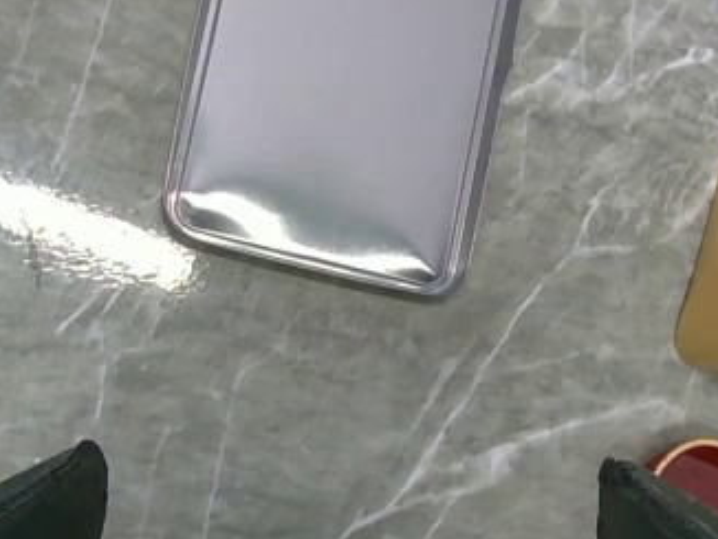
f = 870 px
quick q: the spot at (243, 159) under 80cm from the cam?
Answer:
Yes.
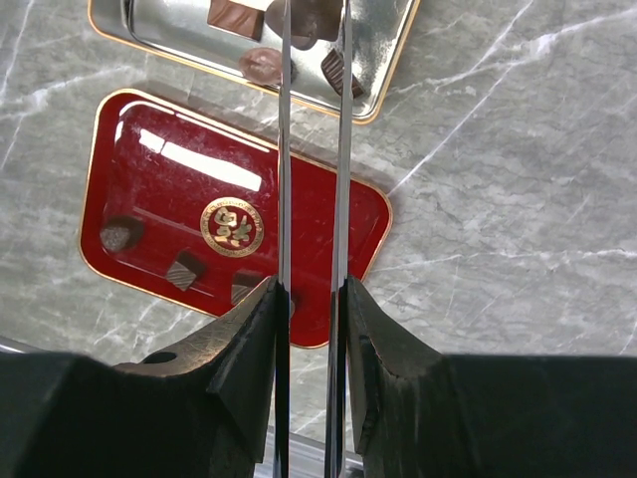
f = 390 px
quick q: the spot at (491, 243) under 70cm from the cam?
Answer:
Yes.
